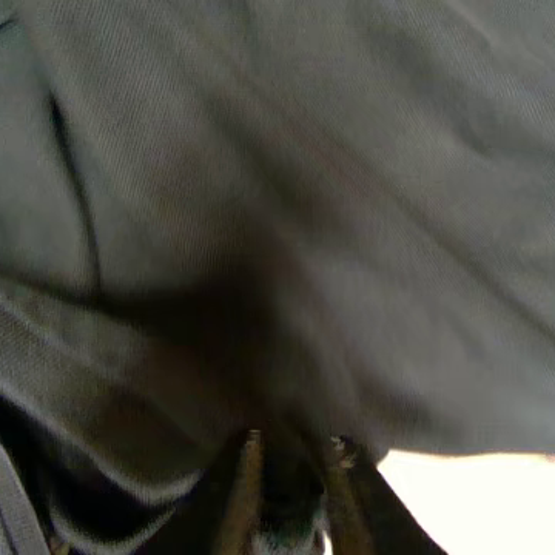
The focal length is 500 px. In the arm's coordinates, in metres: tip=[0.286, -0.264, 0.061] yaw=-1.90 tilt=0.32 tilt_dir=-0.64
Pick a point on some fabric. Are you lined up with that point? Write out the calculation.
Fabric: pixel (390, 222)
Where the gripper would land: (277, 365)
Offset right in the picture: about 0.034 m
Offset up in the picture: about 0.041 m
Picture right, in the arm's axes = (cos(yaw), sin(yaw)) = (cos(-1.90), sin(-1.90)) = (-0.323, -0.946)
Picture up, in the arm's axes = (-sin(yaw), cos(yaw)) = (0.946, -0.323)
Move = offset right * picture right + offset up * picture up = 0.034 * (-0.323, -0.946) + 0.041 * (0.946, -0.323) = (0.028, -0.045) m
Target = tip + move = (0.286, -0.264) + (0.028, -0.045) = (0.314, -0.309) m
Distance to move = sqrt(0.028^2 + (-0.045)^2) = 0.053 m
Lined up (within 0.02 m)? 0.053 >= 0.02, so no
